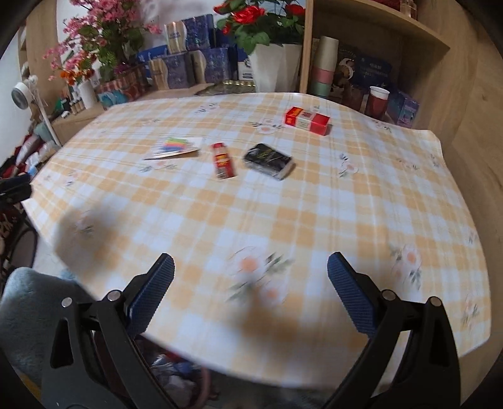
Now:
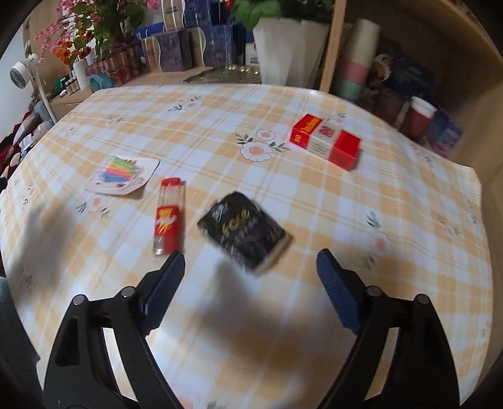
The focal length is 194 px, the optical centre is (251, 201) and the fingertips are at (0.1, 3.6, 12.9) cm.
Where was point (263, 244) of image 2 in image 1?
[282, 161]
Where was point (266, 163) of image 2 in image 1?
[273, 134]
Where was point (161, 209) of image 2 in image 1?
[217, 156]
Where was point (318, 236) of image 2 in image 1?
[310, 163]
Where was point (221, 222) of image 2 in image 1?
[257, 155]
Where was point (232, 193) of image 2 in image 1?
[258, 144]
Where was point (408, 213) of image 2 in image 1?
[368, 153]
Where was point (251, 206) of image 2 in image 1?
[271, 147]
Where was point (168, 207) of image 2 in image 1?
[222, 154]
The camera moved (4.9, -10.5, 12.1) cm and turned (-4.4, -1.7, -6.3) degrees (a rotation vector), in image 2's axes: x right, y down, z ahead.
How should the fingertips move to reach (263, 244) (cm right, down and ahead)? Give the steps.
Same point in image 1: (282, 161)
Lens distortion: small
With the camera's turn undone = (282, 161) rotated by (4.4, 1.7, 6.3) degrees = (294, 149)
Parallax in y = 149 - 244 = -95 px
Pixels from centre = 149 - 201 = -52 px
Depth = (focal length * move down - pixels from centre * move ahead) / parallax = (194 * (-10.5) - (-52) * 12.1) / (-95) = (-2037 - (-629.2)) / (-95) = -1407.8 / (-95) = 14.8 cm
Right of the camera = (x - centre x) * depth / focal length = (263 - 251) * 14.8 / 194 = 0.9 cm
Down from the camera = (y - centre y) * depth / focal length = (244 - 201) * 14.8 / 194 = 3.3 cm
From the fingertips = (right, down, depth) - fingertips = (0.9, 3.3, 14.8) - (0.1, 3.6, 12.9) = (0.8, -0.3, 1.9) cm
Between the fingers? no
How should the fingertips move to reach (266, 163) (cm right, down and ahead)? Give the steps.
Same point in image 1: (273, 134)
Lens distortion: too large to triangulate
Depth: about 21.8 cm
Right of the camera = (x - centre x) * depth / focal length = (266 - 251) * 21.8 / 194 = 1.7 cm
Down from the camera = (y - centre y) * depth / focal length = (163 - 201) * 21.8 / 194 = -4.3 cm
From the fingertips = (right, down, depth) - fingertips = (1.7, -4.3, 21.8) - (0.1, 3.6, 12.9) = (1.6, -7.9, 8.9) cm
Between the fingers? no
